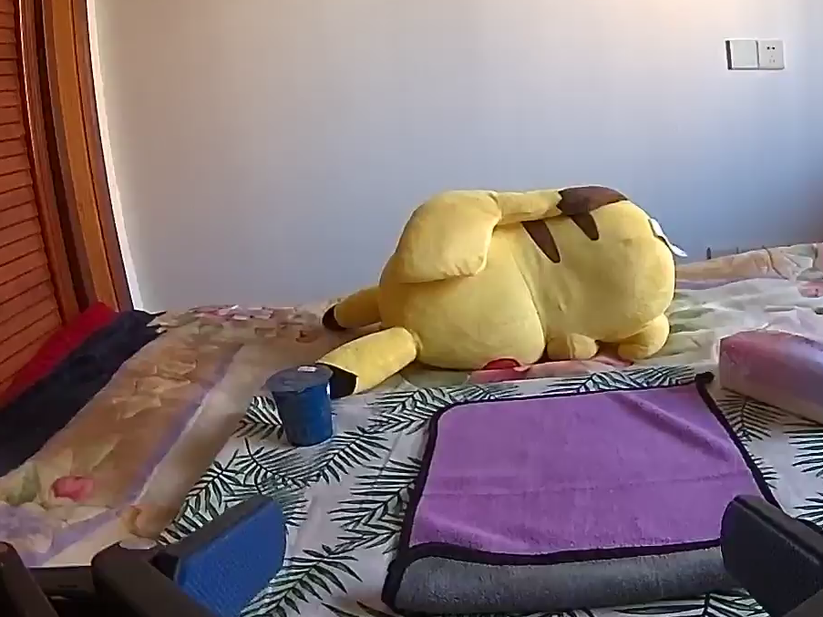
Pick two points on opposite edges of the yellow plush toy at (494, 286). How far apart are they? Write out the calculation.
Physical span: about 21.1 cm
Opposite edges: (483, 191), (503, 359)
Span in the image = sqrt((503 - 483)^2 + (359 - 191)^2) = 169 px
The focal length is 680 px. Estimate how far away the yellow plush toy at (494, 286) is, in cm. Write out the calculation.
Distance = focal length * physical span / span in the image = 680 * 21.1 / 169 = 84.9 cm
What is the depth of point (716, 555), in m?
0.417
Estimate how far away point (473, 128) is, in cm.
174.0
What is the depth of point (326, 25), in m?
1.633
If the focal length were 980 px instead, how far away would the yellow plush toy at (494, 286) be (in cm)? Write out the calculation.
Distance = focal length * physical span / span in the image = 980 * 21.1 / 169 = 122.4 cm
